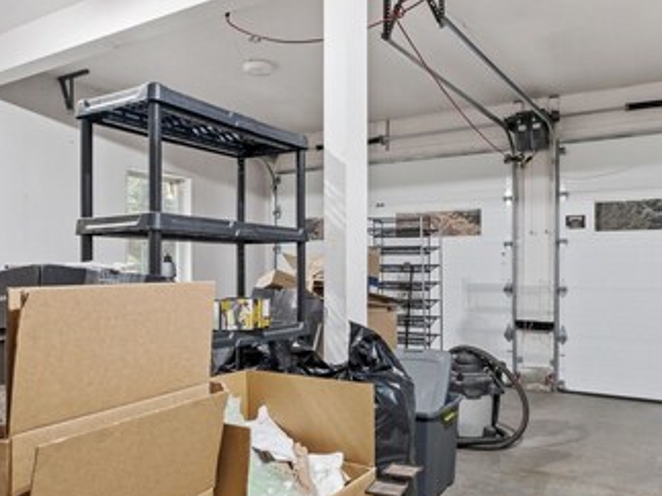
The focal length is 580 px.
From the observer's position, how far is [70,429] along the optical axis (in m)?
1.12

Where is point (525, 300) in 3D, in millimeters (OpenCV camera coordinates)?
(2042, 551, 5838)

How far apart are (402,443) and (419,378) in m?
0.85

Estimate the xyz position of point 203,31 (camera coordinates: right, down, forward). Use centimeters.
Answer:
(-93, -161, 447)

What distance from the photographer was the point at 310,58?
4.91 meters

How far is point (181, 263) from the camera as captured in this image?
6642mm

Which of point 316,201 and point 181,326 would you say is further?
point 316,201

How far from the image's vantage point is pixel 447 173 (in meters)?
6.40

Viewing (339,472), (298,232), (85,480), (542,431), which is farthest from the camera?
(542,431)

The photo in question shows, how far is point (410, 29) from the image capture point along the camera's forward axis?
4.30 meters

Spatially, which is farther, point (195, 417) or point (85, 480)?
point (195, 417)

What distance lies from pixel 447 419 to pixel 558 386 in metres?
3.14

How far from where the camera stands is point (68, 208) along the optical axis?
5563mm

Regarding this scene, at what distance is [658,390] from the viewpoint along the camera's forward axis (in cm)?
508

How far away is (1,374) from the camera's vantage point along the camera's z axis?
1404mm

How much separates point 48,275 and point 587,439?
3761 millimetres

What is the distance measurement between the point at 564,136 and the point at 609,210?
0.87 metres

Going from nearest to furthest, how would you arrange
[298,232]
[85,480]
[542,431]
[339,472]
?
[85,480] < [339,472] < [298,232] < [542,431]

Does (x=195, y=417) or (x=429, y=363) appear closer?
(x=195, y=417)

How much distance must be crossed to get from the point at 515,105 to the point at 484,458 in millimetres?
3811

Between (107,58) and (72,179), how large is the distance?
4.02 ft

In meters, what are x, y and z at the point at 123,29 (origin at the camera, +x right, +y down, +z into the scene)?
(-1.27, -1.35, 3.75)

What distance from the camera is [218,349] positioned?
2127mm
